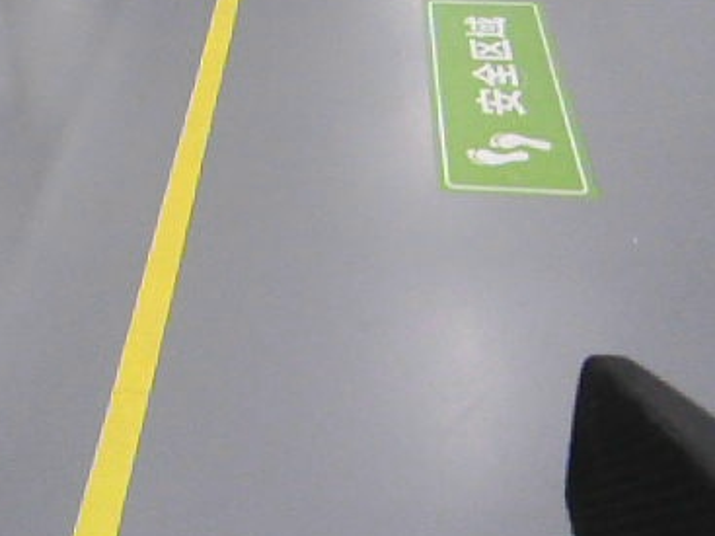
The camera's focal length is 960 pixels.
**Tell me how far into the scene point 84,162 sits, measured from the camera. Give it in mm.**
It's about 1797 millimeters away.

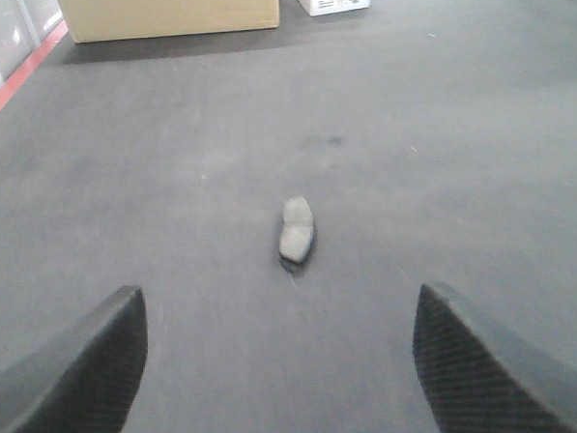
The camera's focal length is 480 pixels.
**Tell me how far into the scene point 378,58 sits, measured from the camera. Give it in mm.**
It's about 861 millimeters away.

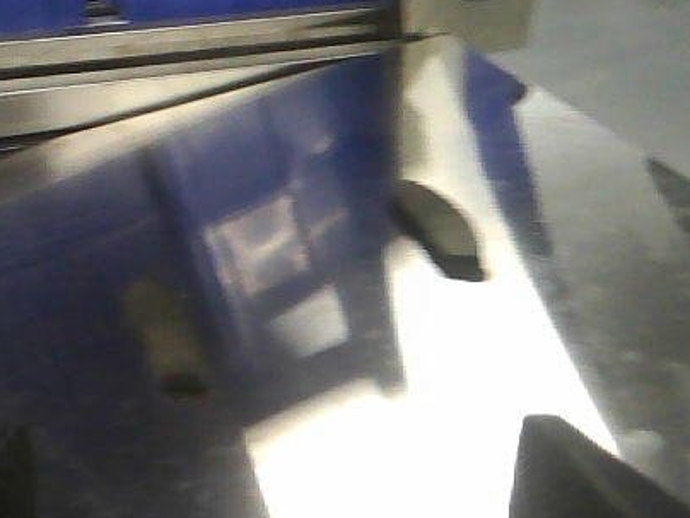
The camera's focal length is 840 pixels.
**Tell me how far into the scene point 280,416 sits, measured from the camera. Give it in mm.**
It's about 451 millimeters away.

